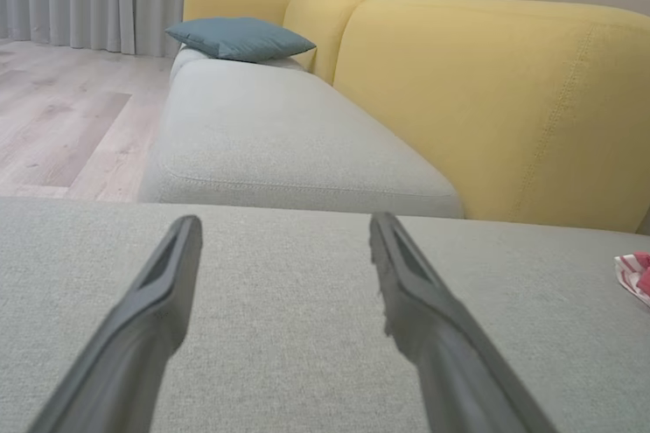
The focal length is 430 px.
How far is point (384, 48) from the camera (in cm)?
126.6
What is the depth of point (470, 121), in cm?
83.0
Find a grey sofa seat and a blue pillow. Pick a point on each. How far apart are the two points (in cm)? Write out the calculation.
Grey sofa seat: pixel (269, 143), depth ≈ 76.1 cm
Blue pillow: pixel (230, 38), depth ≈ 168.5 cm
Difference across the image ≈ 54.7 cm
Depth difference = 168.5 - 76.1 = 92.4 cm
Total distance = √(difference across the image² + depth difference²) = √(54.7² + 92.4²) = 107.4 cm
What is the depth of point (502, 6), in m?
0.852
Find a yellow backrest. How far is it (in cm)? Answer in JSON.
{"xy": [537, 94], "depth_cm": 68.0}
